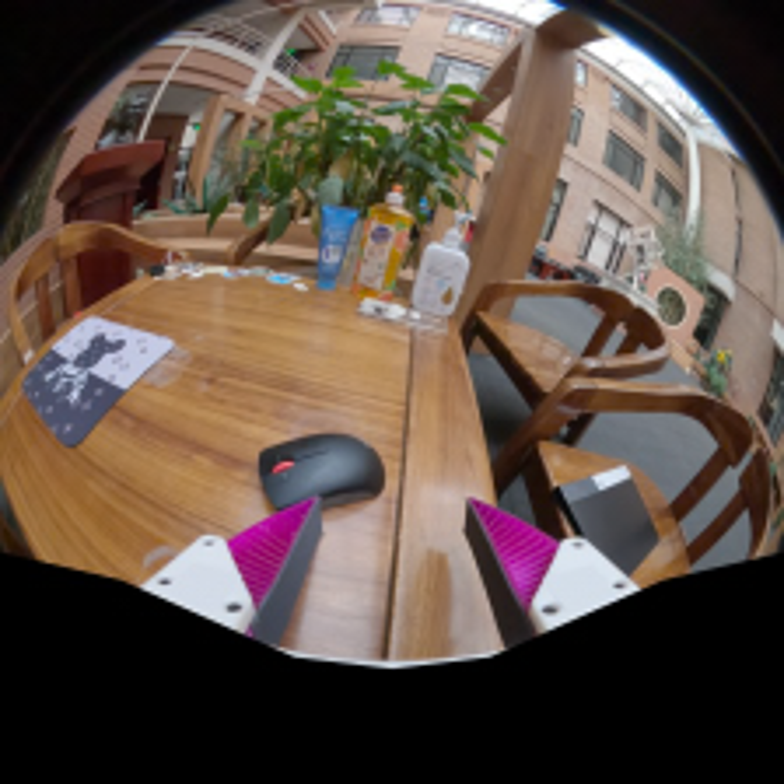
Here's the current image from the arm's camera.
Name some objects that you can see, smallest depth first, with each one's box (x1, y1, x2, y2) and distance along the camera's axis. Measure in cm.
black computer mouse: [259, 434, 385, 508]; 20.5 cm
black box: [553, 466, 658, 574]; 43.8 cm
yellow liquid bottle: [354, 186, 413, 301]; 47.4 cm
blue tube: [318, 206, 357, 290]; 48.4 cm
white pump bottle: [413, 214, 469, 318]; 50.5 cm
wooden chair: [224, 192, 304, 266]; 82.1 cm
wooden chair: [462, 280, 668, 410]; 92.2 cm

